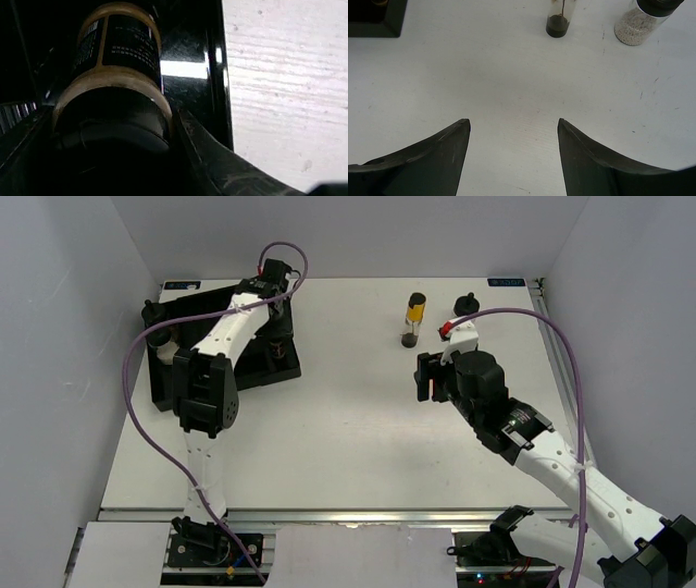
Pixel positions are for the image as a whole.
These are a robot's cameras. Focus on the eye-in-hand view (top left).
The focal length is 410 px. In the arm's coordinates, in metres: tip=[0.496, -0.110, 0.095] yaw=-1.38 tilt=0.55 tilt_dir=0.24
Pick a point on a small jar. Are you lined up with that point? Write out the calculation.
Small jar: pixel (116, 52)
Where the gripper would land: (114, 117)
Error right in the image ≈ 0.000 m
Error up in the image ≈ 0.023 m
Image right, in the arm's axes = (cos(yaw), sin(yaw)) = (cos(-1.38), sin(-1.38)) = (0.190, -0.982)
Image up, in the arm's axes = (-sin(yaw), cos(yaw)) = (0.982, 0.190)
Move = error right · image right + error up · image up = 0.000 · (0.190, -0.982) + 0.023 · (0.982, 0.190) = (0.023, 0.004) m
Target = tip + move = (0.496, -0.110) + (0.023, 0.004) = (0.519, -0.106) m
Distance to move = √(0.023² + 0.004²) = 0.023 m
Lined up (within 0.02 m)? 0.023 ≥ 0.02, so no
